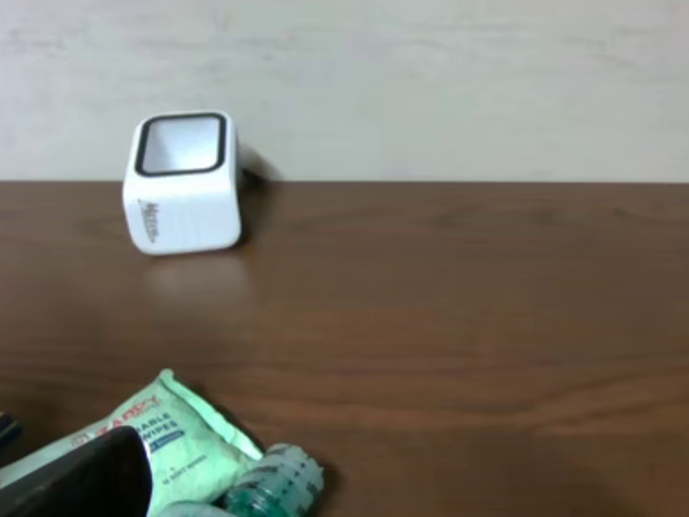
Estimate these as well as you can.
Is the green packet at (x=201, y=453) less than 10 centimetres from where the fingers end?
Answer:
no
